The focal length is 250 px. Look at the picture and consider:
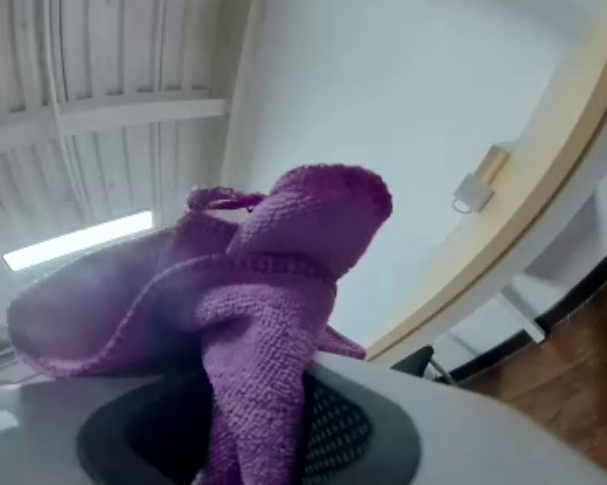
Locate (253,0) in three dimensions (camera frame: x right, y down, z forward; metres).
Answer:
(-0.275, -1.669, 1.270)

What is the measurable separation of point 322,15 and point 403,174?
1.055m

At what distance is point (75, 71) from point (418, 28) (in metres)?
2.084

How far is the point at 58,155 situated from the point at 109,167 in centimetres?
45.1

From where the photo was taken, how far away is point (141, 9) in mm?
1058

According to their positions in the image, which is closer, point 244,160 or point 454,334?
point 454,334

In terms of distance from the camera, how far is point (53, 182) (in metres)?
1.355

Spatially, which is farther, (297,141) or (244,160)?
(244,160)

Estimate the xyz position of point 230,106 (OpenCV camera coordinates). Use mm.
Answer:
(-574, -1120, 1815)

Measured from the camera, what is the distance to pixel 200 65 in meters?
1.679

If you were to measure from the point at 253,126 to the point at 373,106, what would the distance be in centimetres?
105.2

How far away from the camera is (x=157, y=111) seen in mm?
1460

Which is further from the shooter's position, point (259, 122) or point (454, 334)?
point (259, 122)

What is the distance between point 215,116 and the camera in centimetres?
183.6

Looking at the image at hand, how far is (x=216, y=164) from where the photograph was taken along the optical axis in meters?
2.233

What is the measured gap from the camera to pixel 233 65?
5.310 feet

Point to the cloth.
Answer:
(258,307)

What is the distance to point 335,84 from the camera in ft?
4.398
